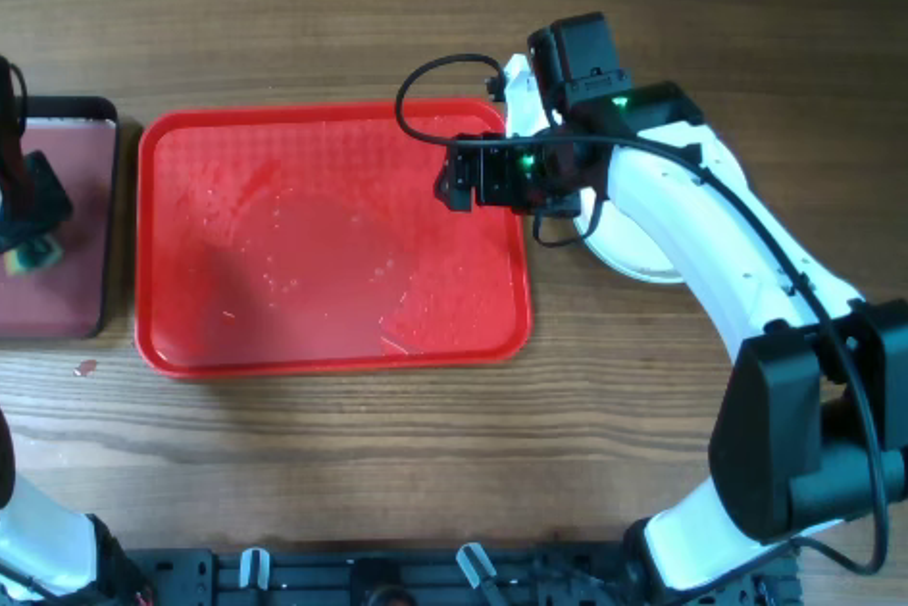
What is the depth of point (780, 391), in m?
0.433
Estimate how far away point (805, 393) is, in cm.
43.6
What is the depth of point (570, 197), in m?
0.780
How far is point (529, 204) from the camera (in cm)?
76.3
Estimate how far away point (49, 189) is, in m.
0.805
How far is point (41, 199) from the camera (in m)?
0.802
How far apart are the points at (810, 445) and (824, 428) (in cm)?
3.2
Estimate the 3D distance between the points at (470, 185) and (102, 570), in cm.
43.7
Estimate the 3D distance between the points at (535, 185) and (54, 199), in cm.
43.1
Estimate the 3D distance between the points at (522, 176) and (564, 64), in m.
0.108
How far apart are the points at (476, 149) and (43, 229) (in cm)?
40.4
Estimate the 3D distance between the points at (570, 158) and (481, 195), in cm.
14.0
